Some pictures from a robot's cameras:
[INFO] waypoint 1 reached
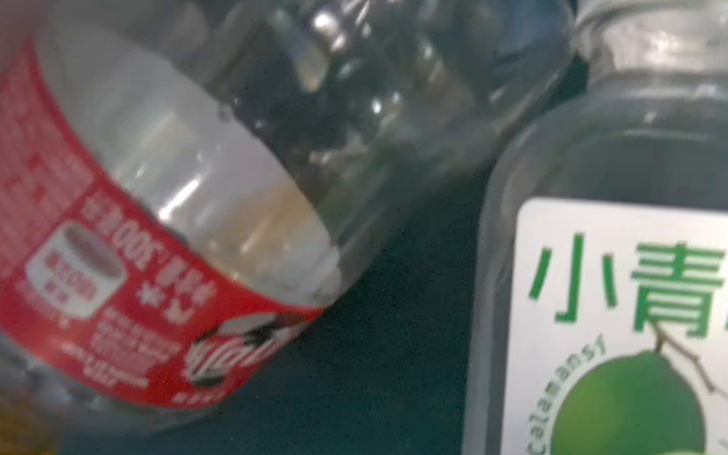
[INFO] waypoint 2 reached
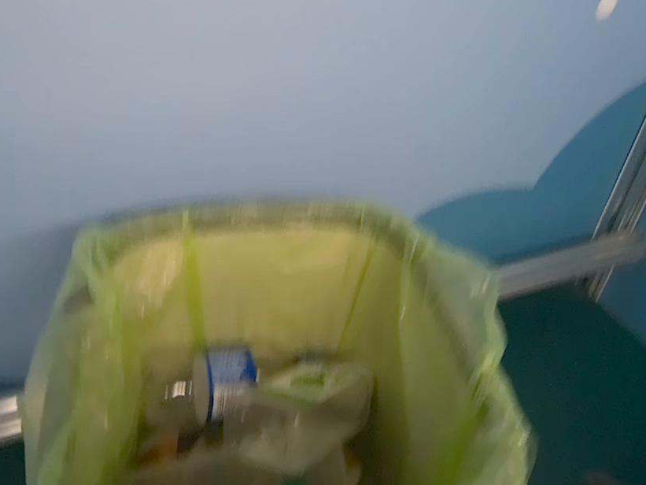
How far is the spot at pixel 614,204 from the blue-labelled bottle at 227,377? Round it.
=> 25 inches
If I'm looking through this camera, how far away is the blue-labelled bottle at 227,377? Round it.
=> 17 inches
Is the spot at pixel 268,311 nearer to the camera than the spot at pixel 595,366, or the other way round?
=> The spot at pixel 268,311
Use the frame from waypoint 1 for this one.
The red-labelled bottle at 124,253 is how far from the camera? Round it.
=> 4 inches
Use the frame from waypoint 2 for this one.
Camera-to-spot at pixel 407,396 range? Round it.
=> 16 inches
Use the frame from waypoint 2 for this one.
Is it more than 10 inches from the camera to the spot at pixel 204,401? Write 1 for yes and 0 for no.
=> 1
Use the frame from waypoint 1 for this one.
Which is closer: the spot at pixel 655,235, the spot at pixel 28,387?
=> The spot at pixel 655,235
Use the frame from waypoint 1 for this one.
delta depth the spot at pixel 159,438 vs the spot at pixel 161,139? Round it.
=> 3 inches
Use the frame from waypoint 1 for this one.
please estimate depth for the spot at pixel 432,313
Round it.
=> 6 inches
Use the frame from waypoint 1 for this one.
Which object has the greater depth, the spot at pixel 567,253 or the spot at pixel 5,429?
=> The spot at pixel 5,429
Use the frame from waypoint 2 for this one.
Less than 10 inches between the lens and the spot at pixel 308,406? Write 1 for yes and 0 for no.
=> 0
